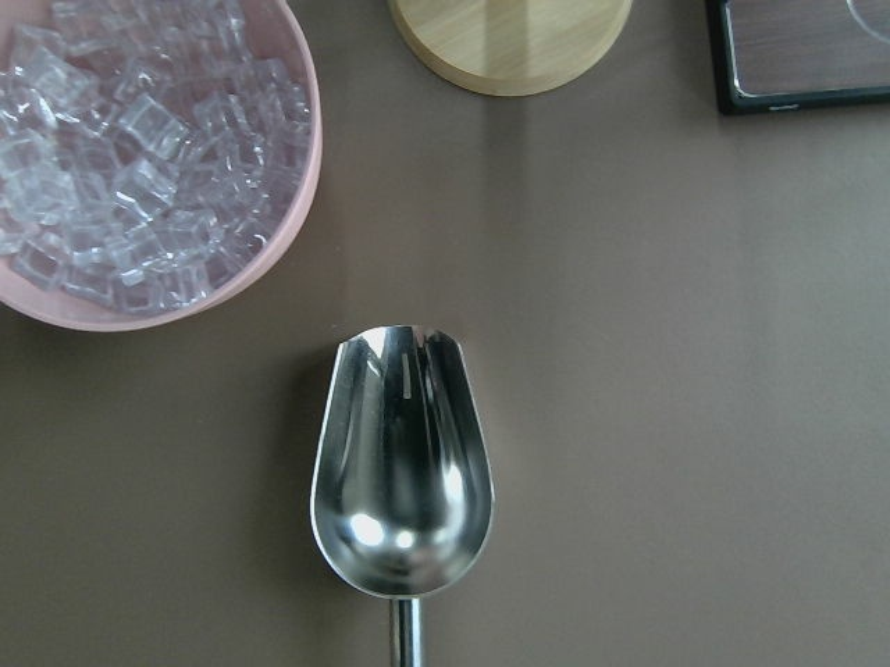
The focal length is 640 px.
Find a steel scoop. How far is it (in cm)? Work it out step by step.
Location: (403, 496)
Opposite edges: (385, 597), (429, 331)
Apparent size = sqrt((429 - 385)^2 + (597 - 331)^2) = 270 px
Physical size ≈ 14.4 cm
Depth = focal length * physical size / apparent size = 640 * 14.4 / 270 = 34.1 cm
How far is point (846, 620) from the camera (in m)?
0.361
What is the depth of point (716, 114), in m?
0.391
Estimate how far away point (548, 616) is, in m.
0.369
